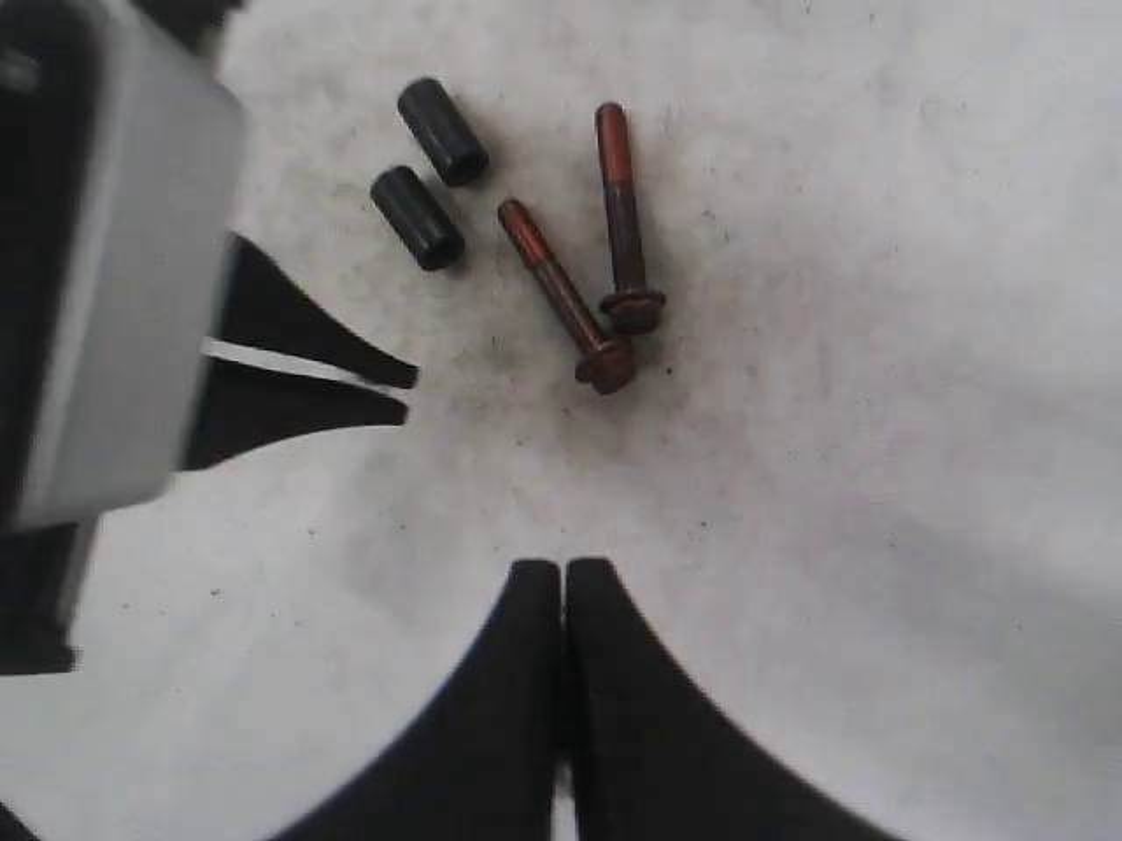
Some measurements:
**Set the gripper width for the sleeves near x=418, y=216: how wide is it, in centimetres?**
Roughly 1.7 centimetres

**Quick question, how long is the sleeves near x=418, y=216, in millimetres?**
Roughly 38 millimetres

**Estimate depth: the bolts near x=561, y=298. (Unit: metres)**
Roughly 0.273 metres

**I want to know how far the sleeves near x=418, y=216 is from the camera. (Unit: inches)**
Roughly 11.4 inches

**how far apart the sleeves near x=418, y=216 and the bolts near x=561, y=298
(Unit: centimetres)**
Roughly 5.8 centimetres

